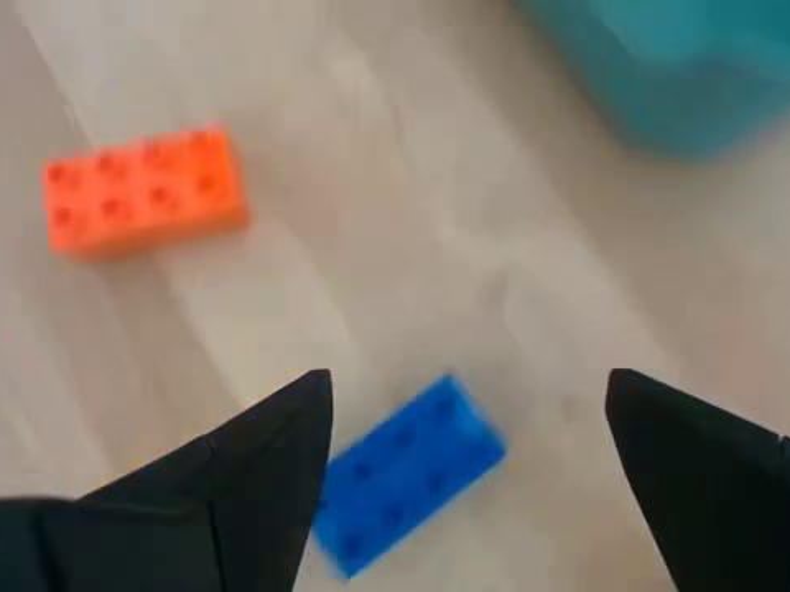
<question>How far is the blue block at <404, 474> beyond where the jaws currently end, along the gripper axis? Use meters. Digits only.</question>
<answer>0.038</answer>
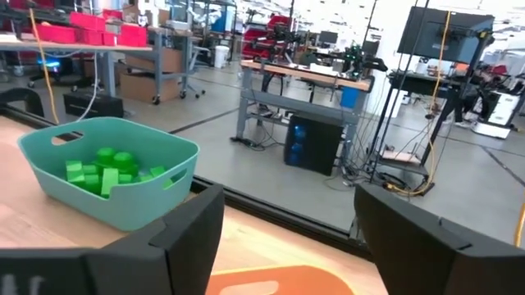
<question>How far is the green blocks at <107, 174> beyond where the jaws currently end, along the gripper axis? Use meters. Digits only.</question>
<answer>0.223</answer>
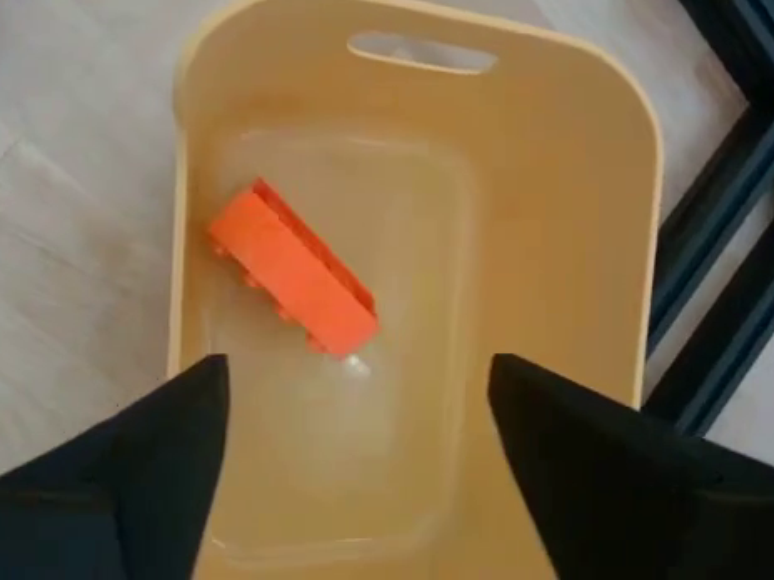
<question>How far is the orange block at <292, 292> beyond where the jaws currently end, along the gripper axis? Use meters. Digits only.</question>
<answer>0.063</answer>
